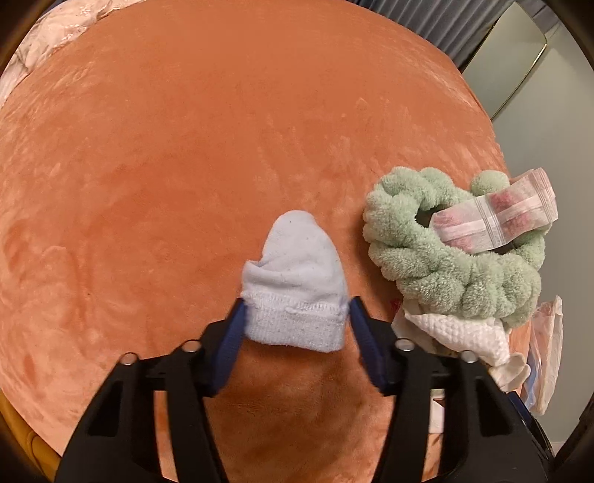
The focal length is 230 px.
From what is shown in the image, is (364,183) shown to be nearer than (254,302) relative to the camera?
No

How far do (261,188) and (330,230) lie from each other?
58 mm

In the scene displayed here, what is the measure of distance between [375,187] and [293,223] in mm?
68

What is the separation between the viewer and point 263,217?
15.4 centimetres

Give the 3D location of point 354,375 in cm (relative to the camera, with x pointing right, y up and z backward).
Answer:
(3.8, -9.0, -13.0)

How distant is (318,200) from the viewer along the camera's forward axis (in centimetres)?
17.0

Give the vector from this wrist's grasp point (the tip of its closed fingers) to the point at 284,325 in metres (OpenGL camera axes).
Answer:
(-0.006, -0.003, 0.033)

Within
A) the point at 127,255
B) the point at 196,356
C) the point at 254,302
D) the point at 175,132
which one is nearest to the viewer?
the point at 196,356

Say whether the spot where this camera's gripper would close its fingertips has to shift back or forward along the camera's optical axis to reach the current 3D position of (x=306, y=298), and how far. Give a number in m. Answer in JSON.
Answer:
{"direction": "back", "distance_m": 0.031}

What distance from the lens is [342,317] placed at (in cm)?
10.5

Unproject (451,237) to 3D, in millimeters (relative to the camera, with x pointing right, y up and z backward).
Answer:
(100, 3, -125)

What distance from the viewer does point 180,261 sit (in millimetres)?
130

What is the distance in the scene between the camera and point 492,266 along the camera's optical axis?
0.298 feet

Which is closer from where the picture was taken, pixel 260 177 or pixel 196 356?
pixel 196 356

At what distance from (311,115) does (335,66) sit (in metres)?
0.153

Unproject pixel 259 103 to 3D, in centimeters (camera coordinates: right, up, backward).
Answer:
(-3.8, 13.7, -19.5)

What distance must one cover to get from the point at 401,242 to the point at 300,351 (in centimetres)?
8.9

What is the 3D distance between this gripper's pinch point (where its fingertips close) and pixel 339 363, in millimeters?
52

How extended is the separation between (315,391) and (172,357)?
9.5cm

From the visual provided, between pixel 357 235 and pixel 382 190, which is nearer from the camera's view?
pixel 382 190

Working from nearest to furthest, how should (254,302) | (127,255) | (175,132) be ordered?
(254,302), (127,255), (175,132)

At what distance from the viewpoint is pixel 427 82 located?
358 mm

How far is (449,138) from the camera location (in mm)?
278

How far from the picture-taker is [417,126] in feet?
0.846

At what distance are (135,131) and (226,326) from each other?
0.631 feet

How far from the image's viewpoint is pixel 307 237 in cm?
11.2

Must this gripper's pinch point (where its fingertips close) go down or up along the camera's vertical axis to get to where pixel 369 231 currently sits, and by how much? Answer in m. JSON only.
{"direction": "up", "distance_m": 0.041}
